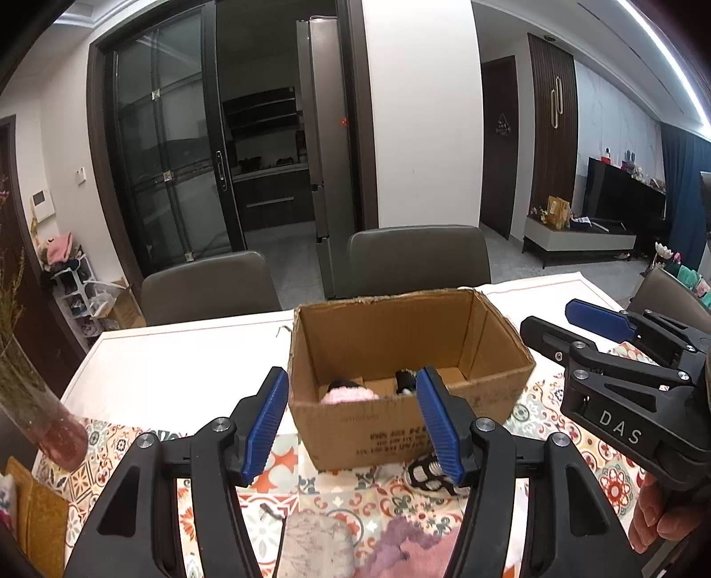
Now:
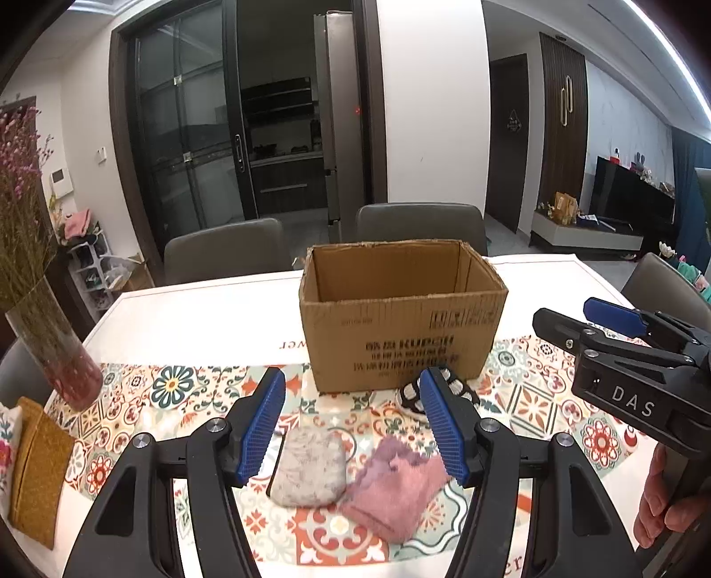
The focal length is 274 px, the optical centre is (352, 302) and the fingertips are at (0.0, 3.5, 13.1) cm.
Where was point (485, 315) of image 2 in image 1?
[508, 393]
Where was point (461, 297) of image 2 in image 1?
[484, 382]
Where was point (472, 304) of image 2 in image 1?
[495, 386]
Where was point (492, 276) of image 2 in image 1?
[514, 339]
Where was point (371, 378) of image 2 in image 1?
[376, 458]
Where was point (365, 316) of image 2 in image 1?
[369, 413]
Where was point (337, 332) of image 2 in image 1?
[335, 428]
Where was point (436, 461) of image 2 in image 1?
[448, 539]
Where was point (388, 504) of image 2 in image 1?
out of view
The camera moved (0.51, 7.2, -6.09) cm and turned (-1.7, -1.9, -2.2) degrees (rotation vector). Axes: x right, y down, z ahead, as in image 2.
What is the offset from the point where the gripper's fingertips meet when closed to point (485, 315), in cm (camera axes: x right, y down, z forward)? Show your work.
Same point in image 1: (508, 393)
Lens distortion: too large to triangulate
Depth by eye ≈ 28.0 cm
Right of the camera ≈ 14.9 cm
Down from the camera ≈ 1.5 cm
From the fingertips = (right, down, depth) - fingertips = (14.9, 1.5, 28.0) - (0.0, 3.5, 13.1) = (14.9, -2.0, 14.9) cm
Would closing now pinch that exact spot? no
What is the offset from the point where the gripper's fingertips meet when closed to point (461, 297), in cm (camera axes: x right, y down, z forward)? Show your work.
Same point in image 1: (484, 382)
Lens distortion: too large to triangulate
Depth by eye ≈ 26.5 cm
Right of the camera ≈ 11.1 cm
Down from the camera ≈ -0.5 cm
From the fingertips = (right, down, depth) - fingertips = (11.1, -0.5, 26.5) - (0.0, 3.5, 13.1) = (11.1, -4.0, 13.4) cm
Would closing now pinch that exact spot? no
